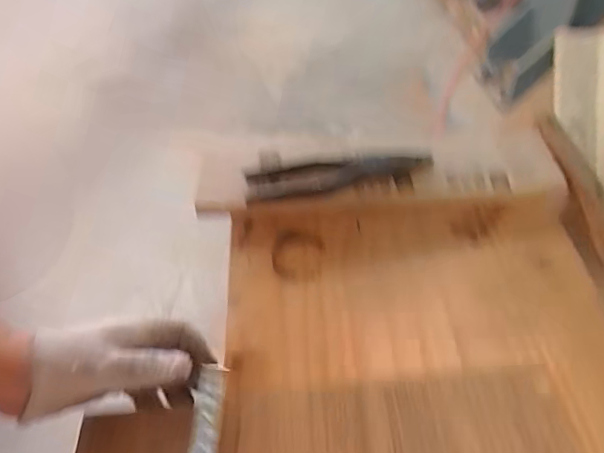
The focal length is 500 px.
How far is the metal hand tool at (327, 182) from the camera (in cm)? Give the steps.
Edge pixels: (248, 188), (432, 162)
Real size across the line of sight ≈ 19.2 cm
Size in pixels = √((432 − 248)² + (188 − 162)²) = 186 px
Depth = focal length × real size ÷ size in pixels = 500 × 19.2 ÷ 186 = 51.6 cm
